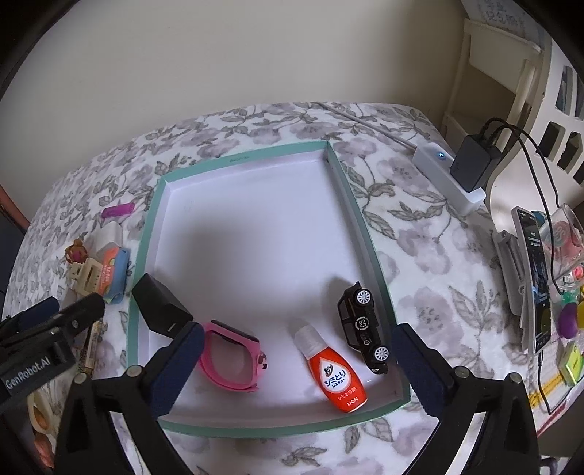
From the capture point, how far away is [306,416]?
0.144m

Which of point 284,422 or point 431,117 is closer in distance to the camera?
point 284,422

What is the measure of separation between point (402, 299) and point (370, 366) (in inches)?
3.02

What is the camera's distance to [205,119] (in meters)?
0.383

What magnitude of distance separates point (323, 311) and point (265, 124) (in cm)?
33.0

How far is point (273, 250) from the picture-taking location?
217mm

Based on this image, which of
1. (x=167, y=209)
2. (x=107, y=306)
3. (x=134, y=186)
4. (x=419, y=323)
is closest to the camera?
(x=419, y=323)

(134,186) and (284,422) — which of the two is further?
(134,186)

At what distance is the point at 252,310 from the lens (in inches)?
7.50

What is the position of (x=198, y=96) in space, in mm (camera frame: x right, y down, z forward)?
(-212, -348, 358)

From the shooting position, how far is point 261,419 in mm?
145

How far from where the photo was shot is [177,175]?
259mm

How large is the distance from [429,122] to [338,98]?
200mm

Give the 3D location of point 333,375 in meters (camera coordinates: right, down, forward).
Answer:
(0.026, 0.083, 0.143)

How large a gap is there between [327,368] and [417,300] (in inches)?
4.17

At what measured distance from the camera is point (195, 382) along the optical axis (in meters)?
0.161

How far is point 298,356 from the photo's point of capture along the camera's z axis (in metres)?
0.169
